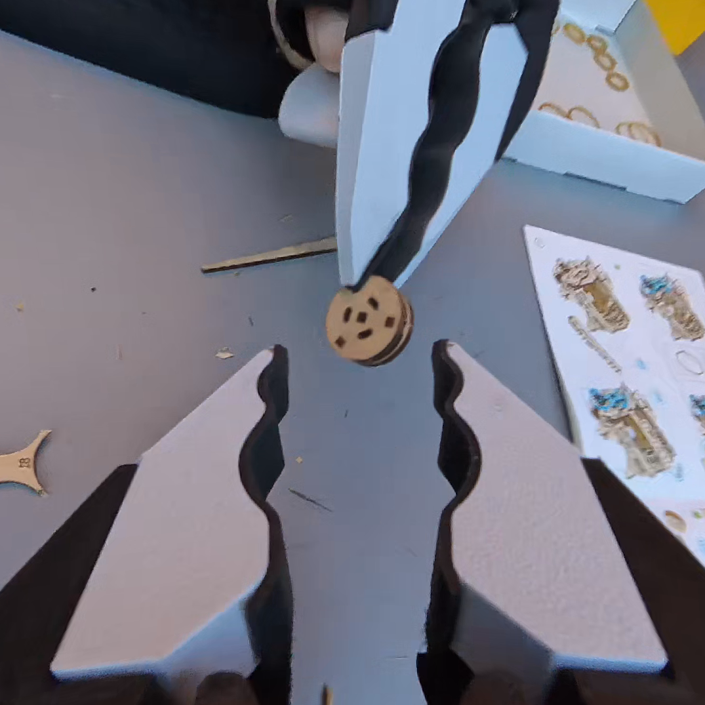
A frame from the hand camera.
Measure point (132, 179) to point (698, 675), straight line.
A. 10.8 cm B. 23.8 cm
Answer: B
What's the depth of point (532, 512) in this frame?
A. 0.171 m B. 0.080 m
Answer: B
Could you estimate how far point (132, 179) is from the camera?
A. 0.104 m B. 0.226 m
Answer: B
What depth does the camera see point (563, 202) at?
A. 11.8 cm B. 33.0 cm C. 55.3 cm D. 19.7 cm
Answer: B
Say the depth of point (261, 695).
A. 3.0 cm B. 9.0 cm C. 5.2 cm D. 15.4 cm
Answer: D
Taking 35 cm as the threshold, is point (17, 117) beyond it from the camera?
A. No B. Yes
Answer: A
